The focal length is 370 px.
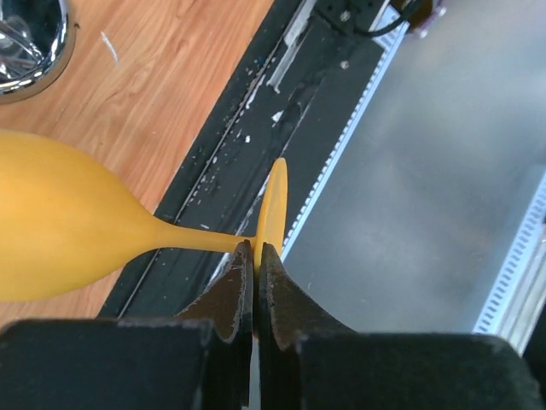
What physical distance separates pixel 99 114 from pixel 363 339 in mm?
368

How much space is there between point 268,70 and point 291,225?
0.572ft

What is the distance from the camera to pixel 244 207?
406mm

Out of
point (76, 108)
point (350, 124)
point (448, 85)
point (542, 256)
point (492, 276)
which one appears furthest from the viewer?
point (542, 256)

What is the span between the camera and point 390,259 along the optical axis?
0.486 metres

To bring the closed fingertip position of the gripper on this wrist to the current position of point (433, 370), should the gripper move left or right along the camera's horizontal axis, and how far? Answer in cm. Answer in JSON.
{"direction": "right", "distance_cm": 2.1}

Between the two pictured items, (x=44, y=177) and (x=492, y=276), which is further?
(x=492, y=276)

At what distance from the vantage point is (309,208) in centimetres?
43.6

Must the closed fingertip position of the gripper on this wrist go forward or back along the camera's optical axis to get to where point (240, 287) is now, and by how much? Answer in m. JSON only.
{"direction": "back", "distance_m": 0.052}

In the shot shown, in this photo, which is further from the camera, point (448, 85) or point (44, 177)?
point (448, 85)

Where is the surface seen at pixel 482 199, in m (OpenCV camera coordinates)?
(0.305, -0.008, 0.545)

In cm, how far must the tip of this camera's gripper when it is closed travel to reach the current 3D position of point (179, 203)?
24.8

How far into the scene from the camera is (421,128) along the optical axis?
0.492 m

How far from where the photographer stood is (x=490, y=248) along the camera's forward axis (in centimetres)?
55.8

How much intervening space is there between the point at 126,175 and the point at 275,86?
186 millimetres

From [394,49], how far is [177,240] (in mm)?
424

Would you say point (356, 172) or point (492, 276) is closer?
point (356, 172)

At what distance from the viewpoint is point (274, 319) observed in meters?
0.077

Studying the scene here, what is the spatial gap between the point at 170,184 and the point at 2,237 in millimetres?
245

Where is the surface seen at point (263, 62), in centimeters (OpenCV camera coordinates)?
(-1.1, -15.6, 40.5)

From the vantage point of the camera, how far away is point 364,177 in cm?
46.3

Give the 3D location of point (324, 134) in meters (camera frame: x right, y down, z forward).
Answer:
(0.060, -0.083, 0.437)

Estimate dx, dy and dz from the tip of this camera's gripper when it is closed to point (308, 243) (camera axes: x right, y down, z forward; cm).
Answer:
(4.8, 2.6, 28.9)

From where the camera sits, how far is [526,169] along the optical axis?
1.896 feet

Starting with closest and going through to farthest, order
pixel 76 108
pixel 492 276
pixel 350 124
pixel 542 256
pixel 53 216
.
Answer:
1. pixel 53 216
2. pixel 76 108
3. pixel 350 124
4. pixel 492 276
5. pixel 542 256

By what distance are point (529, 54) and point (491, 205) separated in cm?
23.5

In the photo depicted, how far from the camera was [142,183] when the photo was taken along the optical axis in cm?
36.3
